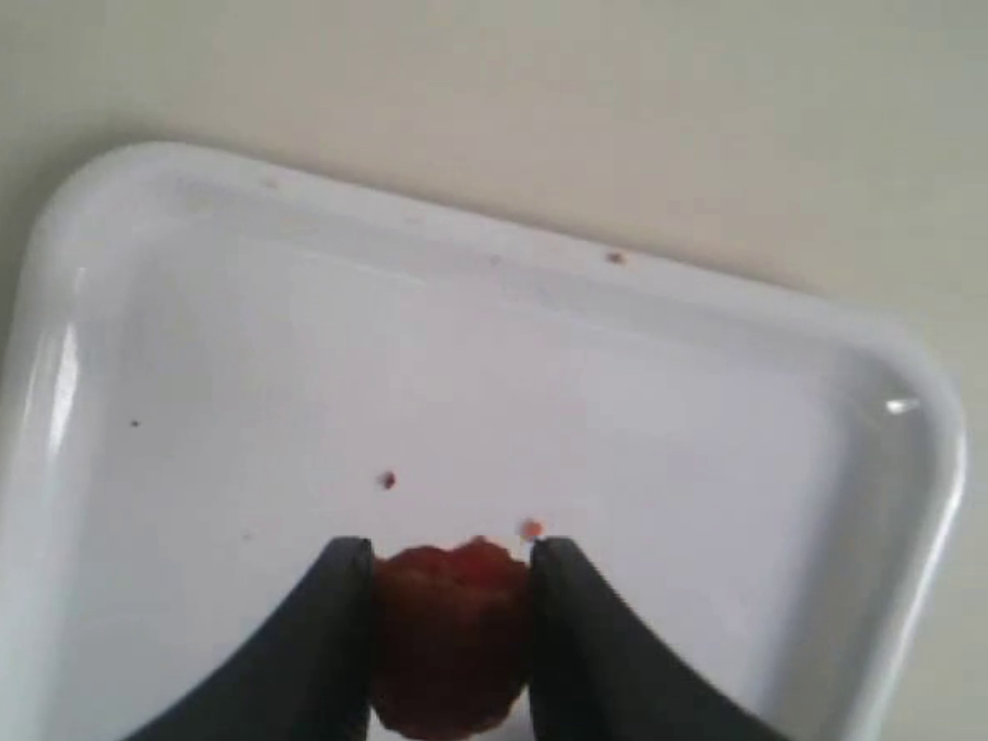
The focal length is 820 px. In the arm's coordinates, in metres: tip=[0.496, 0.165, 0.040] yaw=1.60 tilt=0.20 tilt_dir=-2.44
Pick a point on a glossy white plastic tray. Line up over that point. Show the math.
Glossy white plastic tray: at (246, 338)
Where the gripper would land: (446, 588)
Gap right in the picture ≈ -0.052 m
Gap up in the picture ≈ 0.025 m
Picture right, in the arm's axes = (cos(yaw), sin(yaw)) = (cos(1.60), sin(1.60)) = (-0.029, 1.000)
Picture up, in the arm's axes = (-sin(yaw), cos(yaw)) = (-1.000, -0.029)
Move = gap right · picture right + gap up · picture up = -0.052 · (-0.029, 1.000) + 0.025 · (-1.000, -0.029) = (-0.023, -0.053) m
New position = tip + move = (0.496, 0.165) + (-0.023, -0.053) = (0.473, 0.112) m
Length of the move = √((-0.023)² + (-0.053)²) = 0.058 m
Lined up to begin with (within 0.02 m)? 0.058 ≥ 0.02, so no
